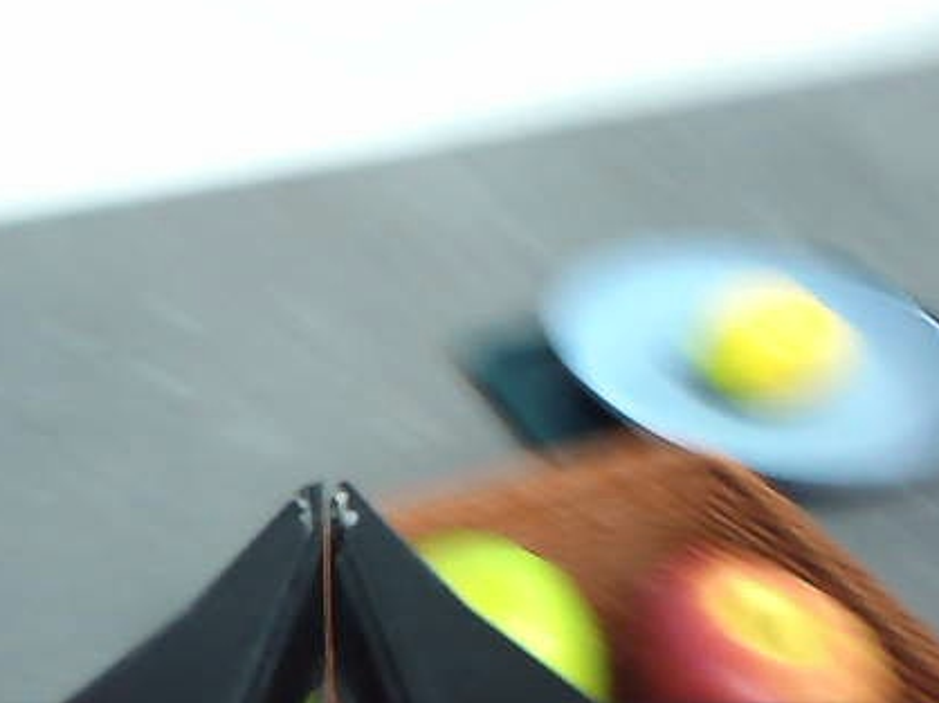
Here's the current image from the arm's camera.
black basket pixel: no black basket in view
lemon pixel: x=776, y=344
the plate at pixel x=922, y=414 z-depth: 20.6 inches
